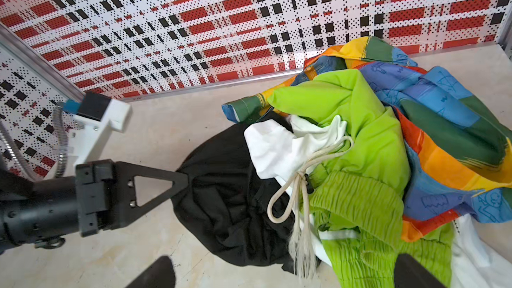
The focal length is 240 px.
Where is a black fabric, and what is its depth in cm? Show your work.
Position in the image: (220, 206)
Endpoints: (198, 146), (263, 265)
Apparent size = √((263 - 198)² + (265 - 146)²) = 136 px
Physical size ≈ 17.7 cm
Distance = focal length × physical size / apparent size = 240 × 17.7 / 136 = 31.2 cm
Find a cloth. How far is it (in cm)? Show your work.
Position in the image: (358, 182)
Endpoints: (310, 206), (408, 169)
Apparent size = √((408 - 310)² + (206 - 169)²) = 105 px
Physical size ≈ 10.5 cm
Distance = focal length × physical size / apparent size = 240 × 10.5 / 105 = 24.0 cm
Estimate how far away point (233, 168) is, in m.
0.330
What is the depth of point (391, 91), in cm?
29.0
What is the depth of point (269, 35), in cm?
59.1
